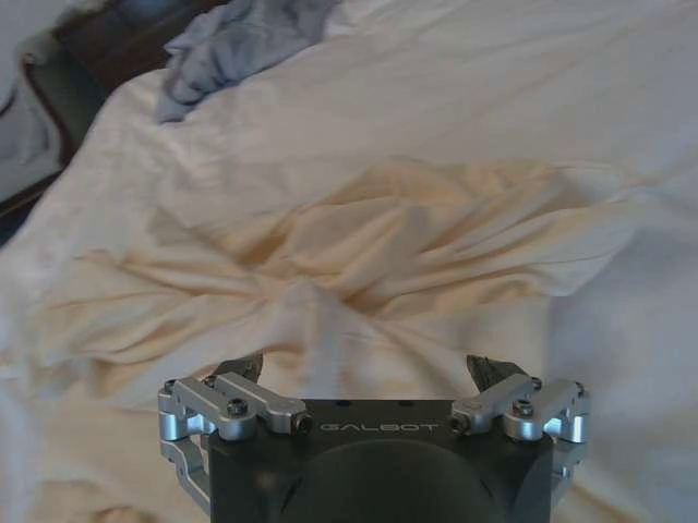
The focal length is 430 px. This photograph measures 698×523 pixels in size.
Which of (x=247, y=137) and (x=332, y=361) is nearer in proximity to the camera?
(x=332, y=361)

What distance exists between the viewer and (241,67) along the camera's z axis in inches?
35.53

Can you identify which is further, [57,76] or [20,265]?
[57,76]

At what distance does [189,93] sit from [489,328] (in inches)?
33.66

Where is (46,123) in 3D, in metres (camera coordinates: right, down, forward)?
(-1.754, -0.831, 2.498)

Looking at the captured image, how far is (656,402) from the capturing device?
20.2cm

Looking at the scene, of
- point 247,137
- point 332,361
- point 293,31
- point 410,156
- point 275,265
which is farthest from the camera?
point 293,31

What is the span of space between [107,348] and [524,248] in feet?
1.01

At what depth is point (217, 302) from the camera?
30.7cm

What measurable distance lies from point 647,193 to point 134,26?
295.9 cm

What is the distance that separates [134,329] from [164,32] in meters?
2.79

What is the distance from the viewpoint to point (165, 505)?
26.8 centimetres

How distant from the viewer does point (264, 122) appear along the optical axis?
0.66m

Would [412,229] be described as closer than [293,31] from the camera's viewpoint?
Yes

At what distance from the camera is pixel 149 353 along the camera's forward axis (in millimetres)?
318

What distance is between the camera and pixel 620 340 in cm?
22.6

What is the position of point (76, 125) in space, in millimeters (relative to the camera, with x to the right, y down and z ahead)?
(-1661, -864, 2638)

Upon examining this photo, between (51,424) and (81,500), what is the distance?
0.10 metres

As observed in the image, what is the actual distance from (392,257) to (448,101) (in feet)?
0.91

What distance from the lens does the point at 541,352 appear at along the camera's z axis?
9.27 inches

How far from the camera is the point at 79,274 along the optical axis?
0.36m

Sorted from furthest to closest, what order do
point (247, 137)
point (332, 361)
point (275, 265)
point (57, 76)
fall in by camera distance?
point (57, 76), point (247, 137), point (275, 265), point (332, 361)

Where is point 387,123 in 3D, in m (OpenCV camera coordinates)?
(0.052, -0.164, 0.495)
